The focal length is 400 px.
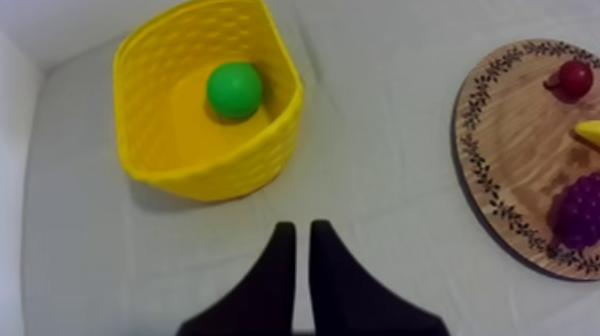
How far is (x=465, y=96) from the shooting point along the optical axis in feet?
1.452

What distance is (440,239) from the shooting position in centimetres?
39.5

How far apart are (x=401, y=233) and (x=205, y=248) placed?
21.6cm

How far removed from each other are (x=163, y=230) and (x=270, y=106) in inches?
7.84

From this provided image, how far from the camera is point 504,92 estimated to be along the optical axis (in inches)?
17.40

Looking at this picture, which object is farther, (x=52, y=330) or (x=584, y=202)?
(x=52, y=330)

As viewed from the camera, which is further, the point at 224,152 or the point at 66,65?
the point at 66,65

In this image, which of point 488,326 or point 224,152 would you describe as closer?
point 488,326

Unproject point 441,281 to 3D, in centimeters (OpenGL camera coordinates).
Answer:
(14.6, -11.7, -37.5)

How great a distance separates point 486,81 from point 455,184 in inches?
5.69

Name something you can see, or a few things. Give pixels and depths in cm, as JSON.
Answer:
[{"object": "yellow basket", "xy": [216, 167], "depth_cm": 33.9}]

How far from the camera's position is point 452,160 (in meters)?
0.429

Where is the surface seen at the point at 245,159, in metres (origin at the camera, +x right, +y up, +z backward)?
(-0.049, 0.008, -0.354)

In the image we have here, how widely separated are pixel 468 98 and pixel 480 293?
0.229 m

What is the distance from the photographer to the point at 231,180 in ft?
1.249

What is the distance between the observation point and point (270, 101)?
477 millimetres

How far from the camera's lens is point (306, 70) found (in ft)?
1.693

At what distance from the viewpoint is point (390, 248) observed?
0.400 meters
